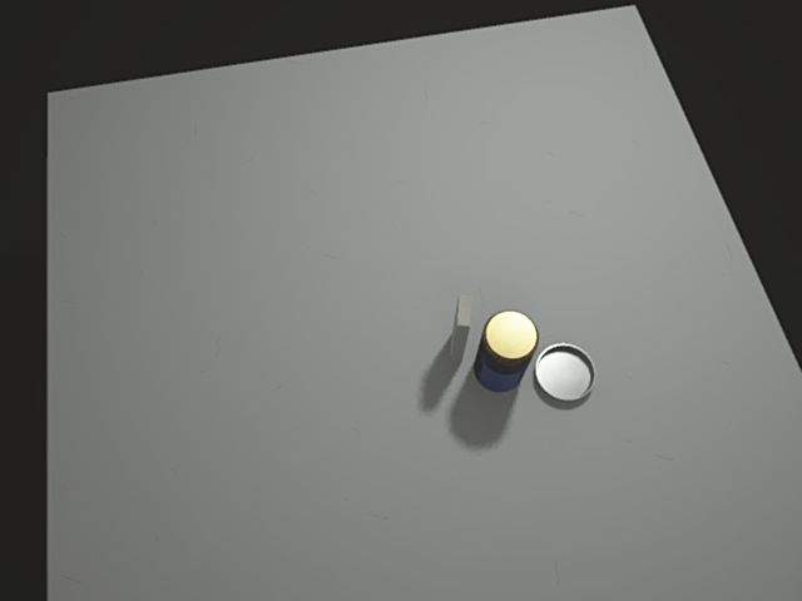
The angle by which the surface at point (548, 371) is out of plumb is 90 degrees.
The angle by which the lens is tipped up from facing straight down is 25 degrees.
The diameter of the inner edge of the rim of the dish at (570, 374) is 3in.
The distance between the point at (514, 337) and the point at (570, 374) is 6in.
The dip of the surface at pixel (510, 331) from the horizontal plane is 0 degrees.
